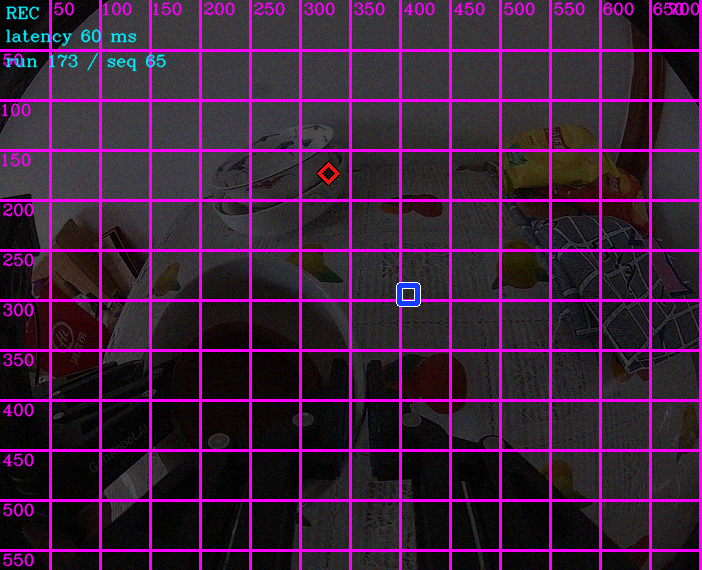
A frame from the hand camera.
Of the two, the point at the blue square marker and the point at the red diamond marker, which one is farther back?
the point at the red diamond marker
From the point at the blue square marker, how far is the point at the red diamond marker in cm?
19.8 cm
